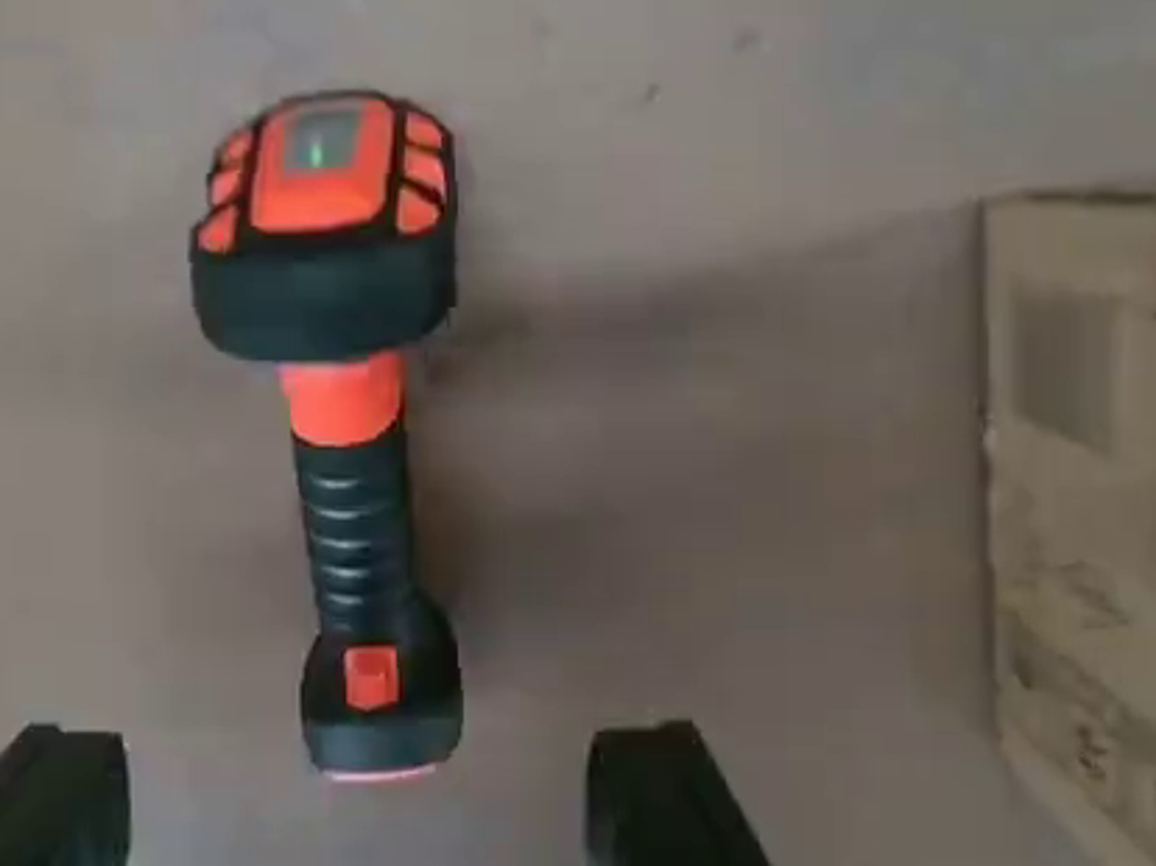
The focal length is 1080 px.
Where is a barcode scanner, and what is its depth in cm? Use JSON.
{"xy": [356, 465], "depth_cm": 28.7}
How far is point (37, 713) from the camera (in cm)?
38.7
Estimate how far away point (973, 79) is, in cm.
33.5
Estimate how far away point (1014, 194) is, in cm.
34.1
